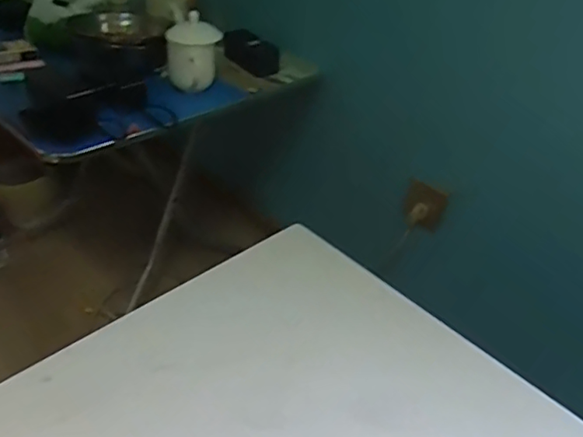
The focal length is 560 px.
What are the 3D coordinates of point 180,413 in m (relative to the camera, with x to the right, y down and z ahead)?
(-0.113, 0.199, 0.573)

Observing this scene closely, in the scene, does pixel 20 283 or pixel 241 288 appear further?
pixel 20 283

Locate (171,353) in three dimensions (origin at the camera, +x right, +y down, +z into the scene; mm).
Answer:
(-134, 151, 626)

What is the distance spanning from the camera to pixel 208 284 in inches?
27.81

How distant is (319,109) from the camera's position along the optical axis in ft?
4.11

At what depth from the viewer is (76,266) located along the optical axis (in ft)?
4.25

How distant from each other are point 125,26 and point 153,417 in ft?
2.62

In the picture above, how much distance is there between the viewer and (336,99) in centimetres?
128.2

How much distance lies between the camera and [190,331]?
0.65 m

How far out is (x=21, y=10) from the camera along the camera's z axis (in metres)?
1.14

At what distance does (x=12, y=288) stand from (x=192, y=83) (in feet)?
2.37

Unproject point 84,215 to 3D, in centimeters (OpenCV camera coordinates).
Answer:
(-47.5, -0.8, 128.4)

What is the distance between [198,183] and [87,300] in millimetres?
421

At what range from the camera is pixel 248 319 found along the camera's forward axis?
2.175 feet

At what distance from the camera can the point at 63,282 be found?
1311mm

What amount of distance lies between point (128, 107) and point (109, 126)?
0.07 m

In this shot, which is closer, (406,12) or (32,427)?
(32,427)

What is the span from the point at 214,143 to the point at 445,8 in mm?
596

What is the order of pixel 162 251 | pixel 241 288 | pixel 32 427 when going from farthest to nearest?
pixel 162 251 > pixel 241 288 > pixel 32 427

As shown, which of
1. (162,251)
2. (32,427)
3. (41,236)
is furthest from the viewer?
(41,236)

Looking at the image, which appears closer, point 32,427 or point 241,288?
point 32,427

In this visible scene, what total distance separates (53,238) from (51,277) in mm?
91

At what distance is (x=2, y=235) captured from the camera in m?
1.27
